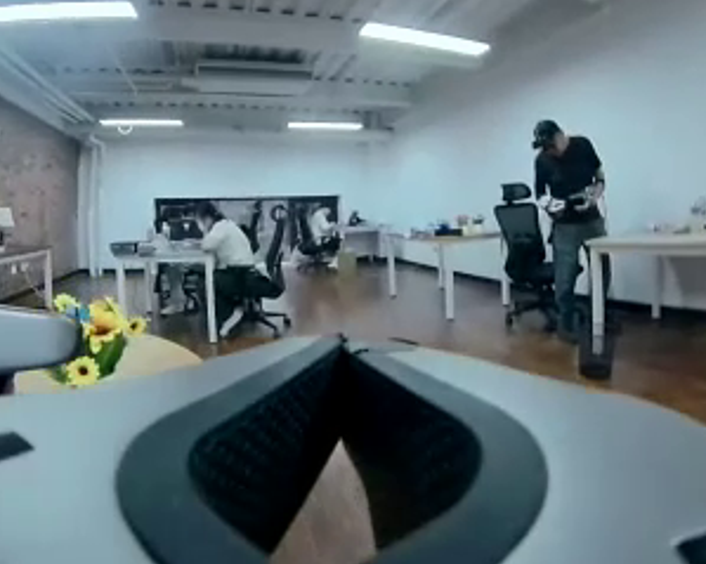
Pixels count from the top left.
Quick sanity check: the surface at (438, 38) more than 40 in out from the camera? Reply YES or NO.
YES
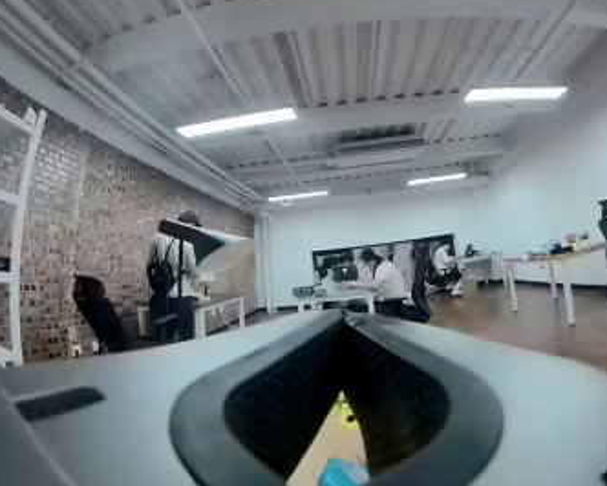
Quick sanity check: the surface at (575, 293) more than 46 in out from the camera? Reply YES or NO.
YES
